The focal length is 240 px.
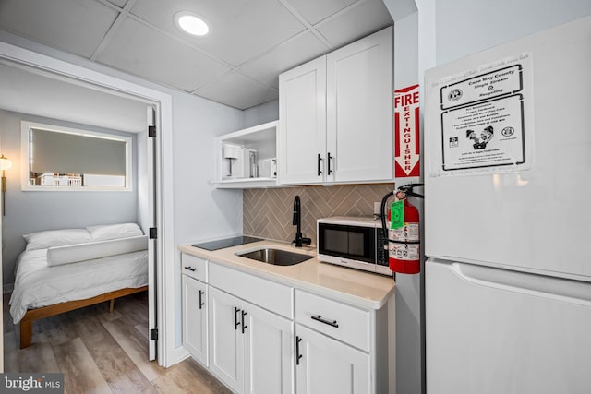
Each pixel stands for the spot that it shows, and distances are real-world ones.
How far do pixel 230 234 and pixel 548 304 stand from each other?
230 cm

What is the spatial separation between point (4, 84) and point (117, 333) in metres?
2.74

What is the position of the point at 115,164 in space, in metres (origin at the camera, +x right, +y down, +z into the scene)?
(-3.29, -0.59, 4.46)

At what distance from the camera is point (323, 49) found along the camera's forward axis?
1.54 metres

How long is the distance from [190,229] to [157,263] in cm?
37

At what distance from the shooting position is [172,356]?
1.98 m

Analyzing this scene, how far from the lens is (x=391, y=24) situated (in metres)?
1.29

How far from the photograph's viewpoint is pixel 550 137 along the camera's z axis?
59 centimetres

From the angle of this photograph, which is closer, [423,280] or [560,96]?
[560,96]

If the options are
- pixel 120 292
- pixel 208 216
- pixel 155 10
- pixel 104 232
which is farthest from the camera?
pixel 104 232

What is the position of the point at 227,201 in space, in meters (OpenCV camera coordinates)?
(-0.69, 0.05, 2.48)

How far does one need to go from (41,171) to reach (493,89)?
17.7 feet

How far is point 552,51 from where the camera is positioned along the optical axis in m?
0.60

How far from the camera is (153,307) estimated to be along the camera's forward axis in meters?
2.04

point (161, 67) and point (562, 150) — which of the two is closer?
point (562, 150)

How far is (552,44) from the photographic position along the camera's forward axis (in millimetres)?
596

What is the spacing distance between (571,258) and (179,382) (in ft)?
7.53

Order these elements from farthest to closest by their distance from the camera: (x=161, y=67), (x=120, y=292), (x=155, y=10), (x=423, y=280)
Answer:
(x=120, y=292)
(x=161, y=67)
(x=155, y=10)
(x=423, y=280)

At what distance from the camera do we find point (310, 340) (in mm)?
1186

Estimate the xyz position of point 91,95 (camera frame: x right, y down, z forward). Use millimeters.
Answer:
(-2253, -1124, 2689)

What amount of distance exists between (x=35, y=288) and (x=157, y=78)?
222cm

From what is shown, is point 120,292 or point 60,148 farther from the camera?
point 60,148

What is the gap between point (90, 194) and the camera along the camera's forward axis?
13.6 feet
